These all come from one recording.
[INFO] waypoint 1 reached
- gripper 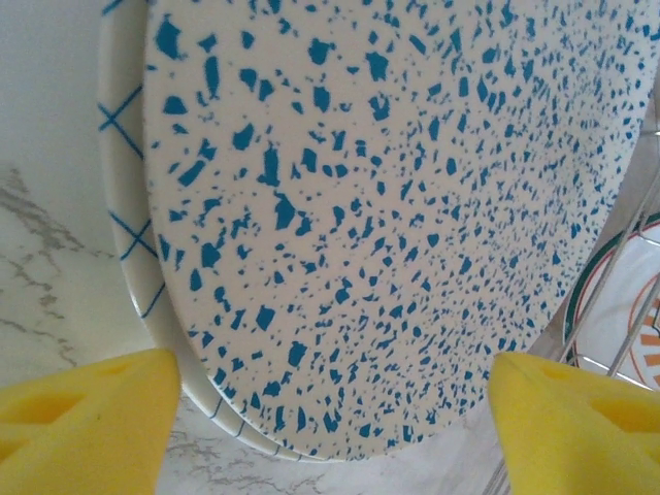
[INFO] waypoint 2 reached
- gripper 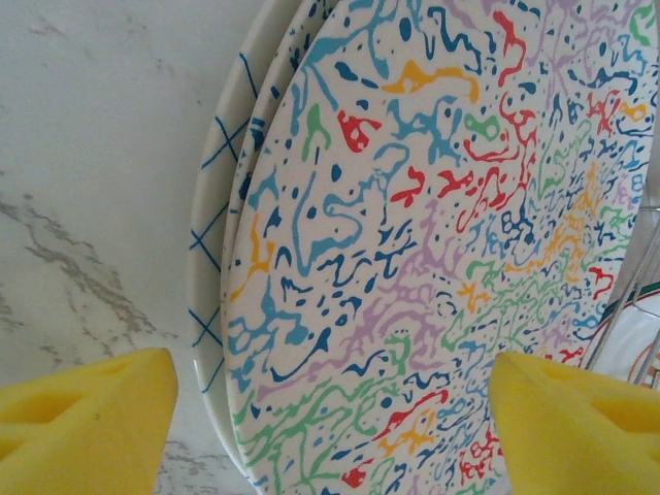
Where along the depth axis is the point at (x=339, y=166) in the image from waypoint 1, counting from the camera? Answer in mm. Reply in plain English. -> I'd estimate 102 mm.
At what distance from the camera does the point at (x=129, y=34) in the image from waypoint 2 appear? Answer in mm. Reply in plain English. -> I'd estimate 83 mm.
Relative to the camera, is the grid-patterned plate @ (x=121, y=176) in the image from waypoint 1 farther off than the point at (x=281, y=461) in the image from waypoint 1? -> No
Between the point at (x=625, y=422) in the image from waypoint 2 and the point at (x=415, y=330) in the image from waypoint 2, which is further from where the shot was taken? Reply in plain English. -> The point at (x=415, y=330) in the image from waypoint 2.
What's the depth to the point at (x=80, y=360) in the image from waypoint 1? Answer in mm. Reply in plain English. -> 93 mm, roughly.
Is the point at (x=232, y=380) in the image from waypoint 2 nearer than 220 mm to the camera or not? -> Yes
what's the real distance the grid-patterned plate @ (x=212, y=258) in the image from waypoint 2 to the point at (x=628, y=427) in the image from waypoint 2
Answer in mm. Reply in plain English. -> Around 87 mm.
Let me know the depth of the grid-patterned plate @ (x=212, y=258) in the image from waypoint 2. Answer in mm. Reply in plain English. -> Looks like 92 mm.
